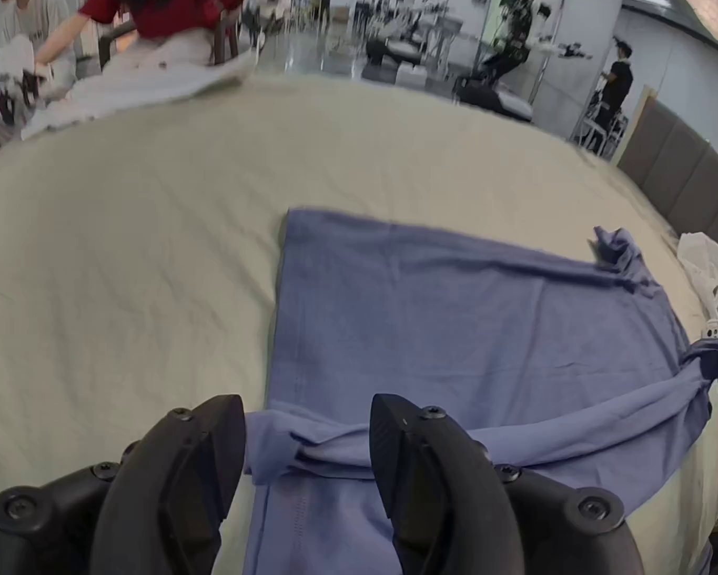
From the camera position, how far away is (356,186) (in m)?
0.332

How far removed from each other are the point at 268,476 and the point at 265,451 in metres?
0.017

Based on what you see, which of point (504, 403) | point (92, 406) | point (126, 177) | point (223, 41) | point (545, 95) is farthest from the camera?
point (545, 95)

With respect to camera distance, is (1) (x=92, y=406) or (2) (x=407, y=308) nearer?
(1) (x=92, y=406)

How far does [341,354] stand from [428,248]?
0.467 ft

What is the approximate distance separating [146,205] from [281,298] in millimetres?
191

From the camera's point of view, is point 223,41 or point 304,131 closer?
point 304,131

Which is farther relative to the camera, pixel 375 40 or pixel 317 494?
pixel 375 40

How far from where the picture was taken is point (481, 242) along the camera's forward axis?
0.312 metres

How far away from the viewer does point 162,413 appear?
0.147 metres

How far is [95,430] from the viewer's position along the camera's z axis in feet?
0.406

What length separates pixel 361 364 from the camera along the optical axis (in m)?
0.200

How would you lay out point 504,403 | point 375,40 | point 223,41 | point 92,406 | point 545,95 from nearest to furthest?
1. point 92,406
2. point 504,403
3. point 223,41
4. point 545,95
5. point 375,40

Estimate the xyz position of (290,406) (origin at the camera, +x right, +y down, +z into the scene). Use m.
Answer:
(-0.040, 0.074, 0.171)

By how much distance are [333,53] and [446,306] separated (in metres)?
4.574

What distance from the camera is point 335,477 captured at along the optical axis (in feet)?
0.492

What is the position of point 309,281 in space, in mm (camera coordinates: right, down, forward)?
(-39, -5, 232)

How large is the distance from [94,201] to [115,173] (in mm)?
61

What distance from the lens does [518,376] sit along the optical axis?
220 mm

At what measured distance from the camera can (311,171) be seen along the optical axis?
0.334m

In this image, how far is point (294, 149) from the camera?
0.364m

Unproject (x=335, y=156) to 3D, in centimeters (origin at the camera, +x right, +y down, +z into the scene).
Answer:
(-2.7, -17.2, 36.8)

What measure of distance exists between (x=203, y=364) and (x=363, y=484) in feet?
0.413
